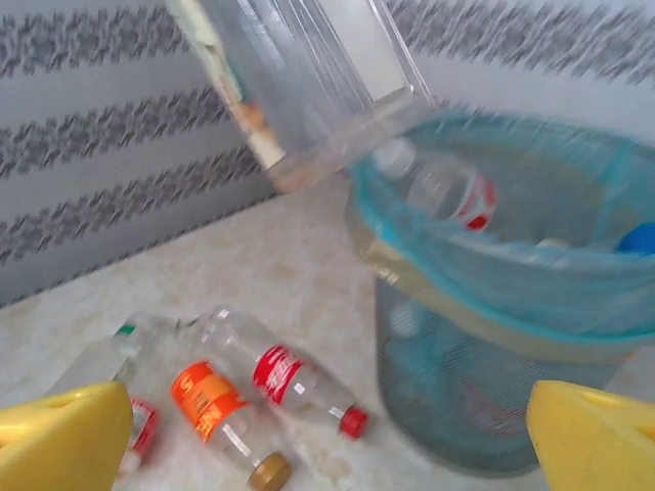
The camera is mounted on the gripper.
(1) Does the TCP fall short of the tan cap near 271,475 after 11 cm along its heading? Answer yes or no.
Solution: yes
(2) Is the gripper more to the left than the tan cap near 271,475 is? Answer yes or no.
Solution: no
(3) Tell me how much farther the gripper must advance to line up with the orange-label bottle near 206,396.
Solution: 23.2 cm more.
